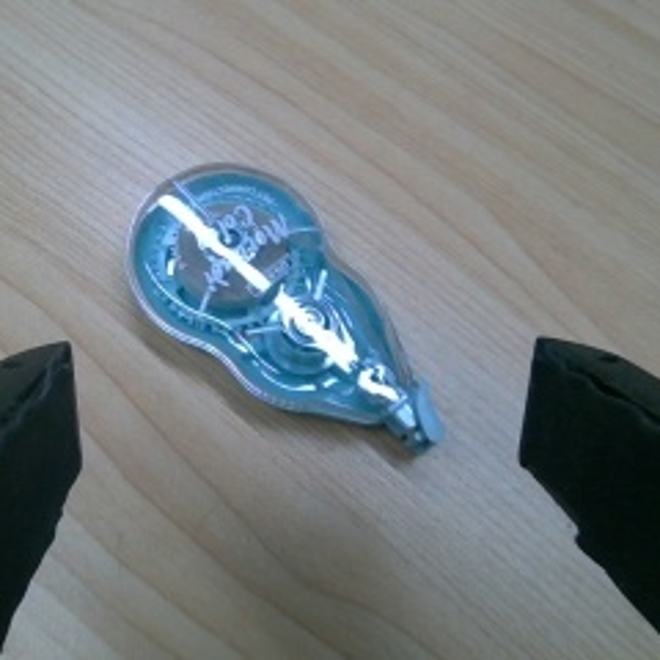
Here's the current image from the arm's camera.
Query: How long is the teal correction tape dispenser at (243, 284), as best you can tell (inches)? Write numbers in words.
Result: four inches
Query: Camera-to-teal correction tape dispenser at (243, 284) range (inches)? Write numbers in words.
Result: six inches
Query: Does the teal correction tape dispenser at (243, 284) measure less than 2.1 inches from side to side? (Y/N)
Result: Y
